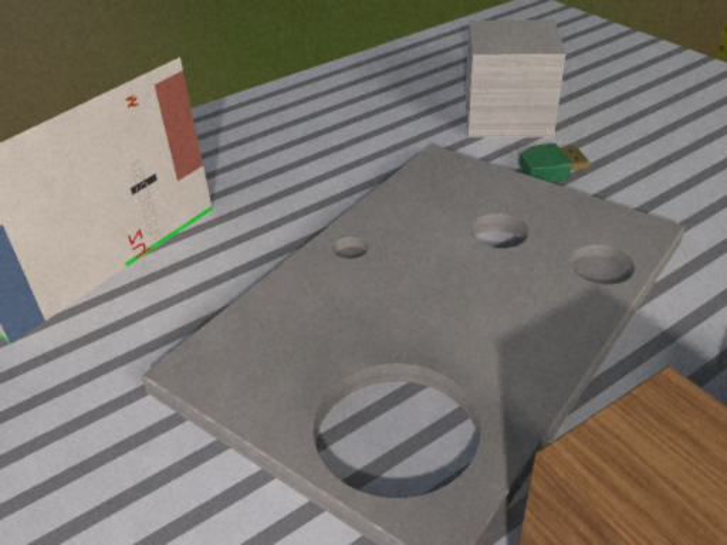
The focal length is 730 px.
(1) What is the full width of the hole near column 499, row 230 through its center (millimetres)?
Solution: approx. 22 mm
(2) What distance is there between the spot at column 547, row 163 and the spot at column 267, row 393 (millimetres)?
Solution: approx. 160 mm
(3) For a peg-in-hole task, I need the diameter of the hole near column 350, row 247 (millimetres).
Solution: approx. 13 mm
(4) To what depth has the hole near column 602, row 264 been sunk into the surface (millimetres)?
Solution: approx. 5 mm
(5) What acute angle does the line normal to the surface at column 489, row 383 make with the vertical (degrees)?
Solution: approx. 0 deg
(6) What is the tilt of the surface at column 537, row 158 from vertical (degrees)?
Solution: approx. 82 deg
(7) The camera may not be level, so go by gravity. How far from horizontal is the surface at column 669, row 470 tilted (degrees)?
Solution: approx. 0 deg
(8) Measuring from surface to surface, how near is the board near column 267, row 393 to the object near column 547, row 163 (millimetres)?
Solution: approx. 7 mm
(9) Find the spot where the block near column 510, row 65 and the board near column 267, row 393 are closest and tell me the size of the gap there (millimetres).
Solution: approx. 26 mm
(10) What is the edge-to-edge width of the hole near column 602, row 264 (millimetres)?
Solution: approx. 22 mm
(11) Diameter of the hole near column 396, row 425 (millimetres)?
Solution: approx. 47 mm
